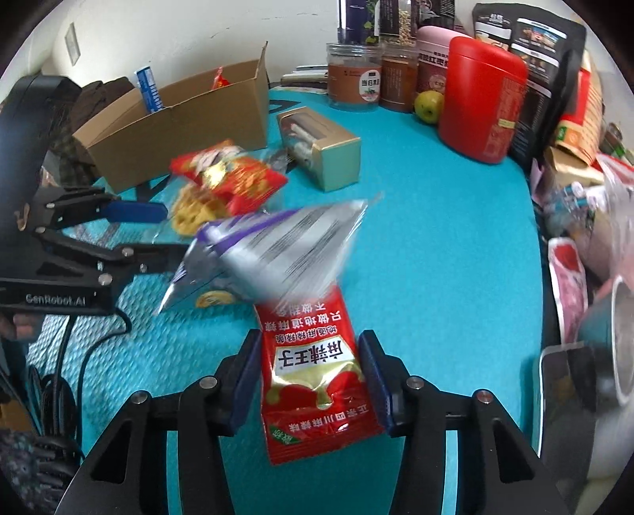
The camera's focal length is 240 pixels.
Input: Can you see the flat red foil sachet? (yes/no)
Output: yes
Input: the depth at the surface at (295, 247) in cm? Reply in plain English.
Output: The surface at (295, 247) is at a depth of 9.6 centimeters.
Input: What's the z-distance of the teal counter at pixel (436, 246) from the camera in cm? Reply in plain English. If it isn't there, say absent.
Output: In this image, the depth of the teal counter at pixel (436, 246) is roughly 15.9 centimeters.
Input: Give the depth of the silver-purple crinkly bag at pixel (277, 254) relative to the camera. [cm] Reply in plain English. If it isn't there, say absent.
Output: Measured from the camera, the silver-purple crinkly bag at pixel (277, 254) is 9.5 centimeters away.
